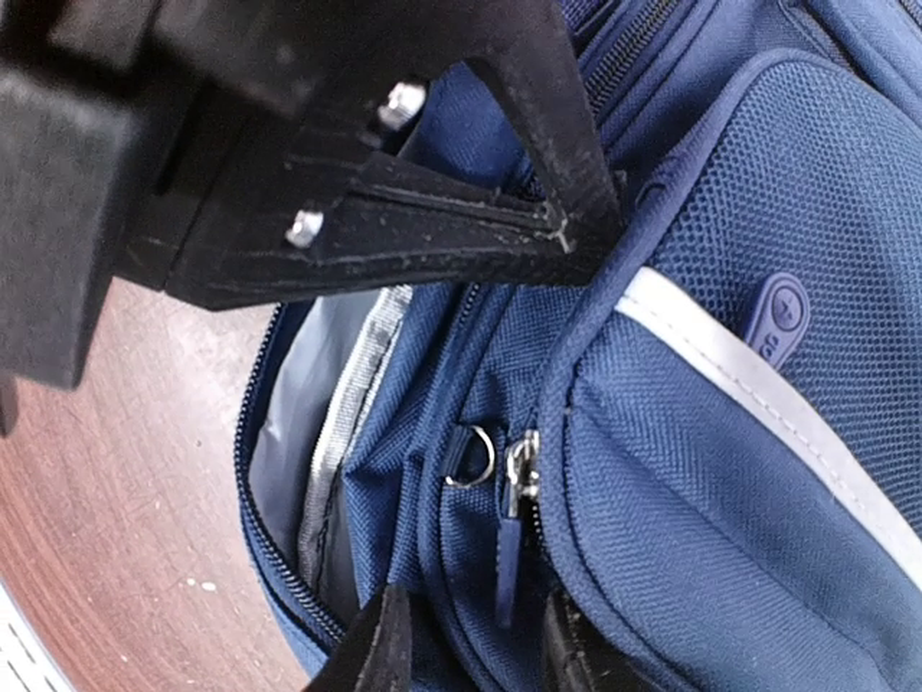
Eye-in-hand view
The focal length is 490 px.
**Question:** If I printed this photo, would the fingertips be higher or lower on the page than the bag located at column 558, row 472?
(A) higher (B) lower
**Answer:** B

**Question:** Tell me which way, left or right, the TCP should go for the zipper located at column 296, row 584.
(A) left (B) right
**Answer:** A

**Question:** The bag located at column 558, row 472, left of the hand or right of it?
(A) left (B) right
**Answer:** B

